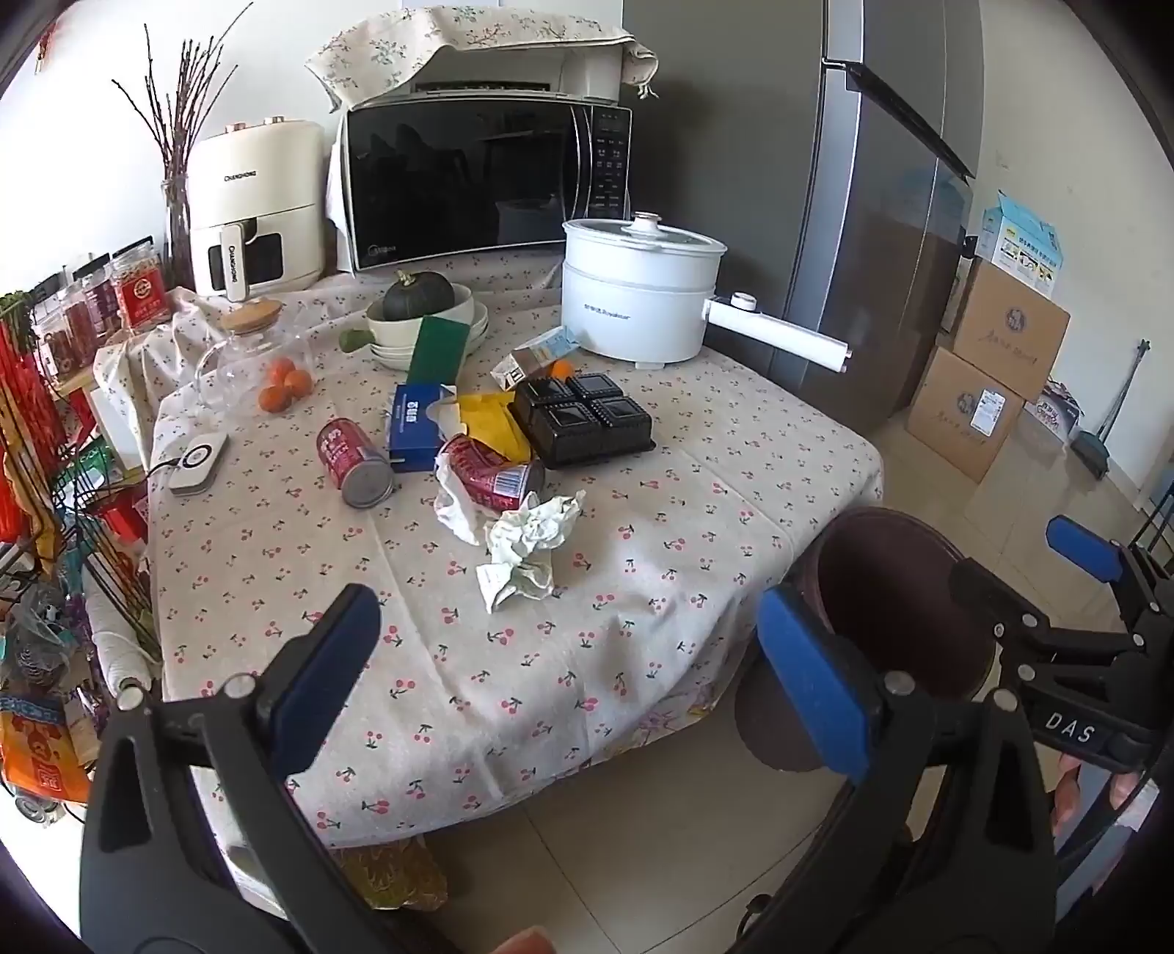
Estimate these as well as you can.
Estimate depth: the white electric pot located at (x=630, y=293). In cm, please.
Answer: The camera is 54.0 centimetres from the white electric pot located at (x=630, y=293).
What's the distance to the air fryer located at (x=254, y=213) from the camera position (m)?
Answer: Roughly 0.472 metres from the viewpoint.
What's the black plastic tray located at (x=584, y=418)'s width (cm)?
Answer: Something like 11.4 centimetres.
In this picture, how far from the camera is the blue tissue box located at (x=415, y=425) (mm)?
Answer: That's 426 millimetres.
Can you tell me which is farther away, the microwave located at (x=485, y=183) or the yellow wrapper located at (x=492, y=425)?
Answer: The microwave, by depth.
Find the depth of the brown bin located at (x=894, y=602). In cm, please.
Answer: About 45.4 centimetres from the camera.
